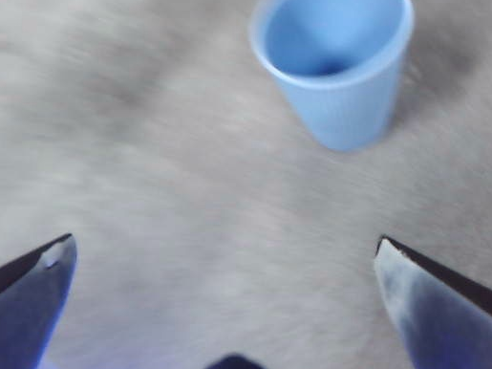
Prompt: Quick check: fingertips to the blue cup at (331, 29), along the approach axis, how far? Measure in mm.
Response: Roughly 157 mm

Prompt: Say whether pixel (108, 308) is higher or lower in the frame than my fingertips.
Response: Lower

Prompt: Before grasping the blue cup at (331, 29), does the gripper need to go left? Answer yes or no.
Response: No

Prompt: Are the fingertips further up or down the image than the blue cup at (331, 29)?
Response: Down

